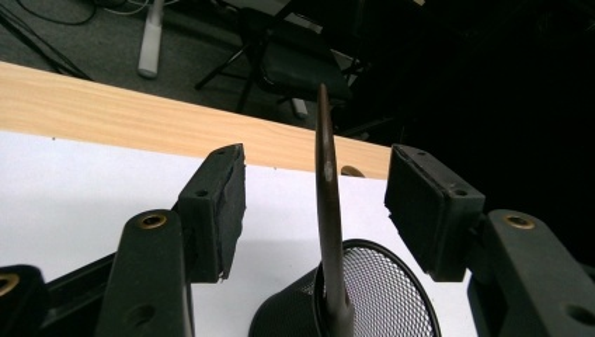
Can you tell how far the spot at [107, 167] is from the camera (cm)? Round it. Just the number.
25

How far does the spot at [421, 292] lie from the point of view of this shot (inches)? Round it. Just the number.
8

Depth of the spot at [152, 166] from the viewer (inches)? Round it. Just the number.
11

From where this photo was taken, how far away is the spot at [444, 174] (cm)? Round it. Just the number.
9

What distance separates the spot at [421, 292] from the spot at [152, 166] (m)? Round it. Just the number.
0.24

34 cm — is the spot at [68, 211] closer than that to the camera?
yes

